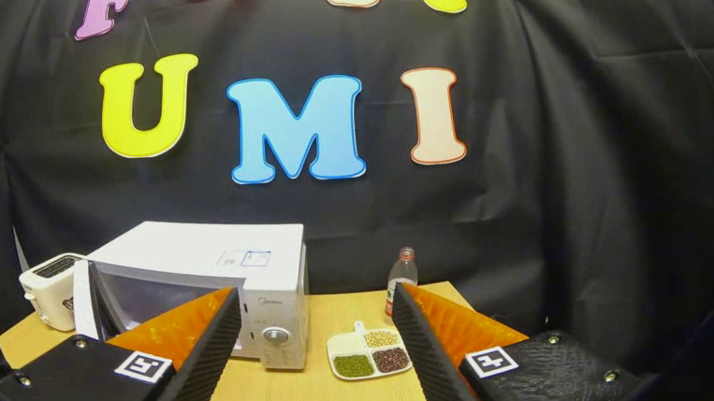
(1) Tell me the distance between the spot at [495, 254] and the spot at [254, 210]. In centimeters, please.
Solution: 71.7 centimeters
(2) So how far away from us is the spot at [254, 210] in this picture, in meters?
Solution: 0.740 meters
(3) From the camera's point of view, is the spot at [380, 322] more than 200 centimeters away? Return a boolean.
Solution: False
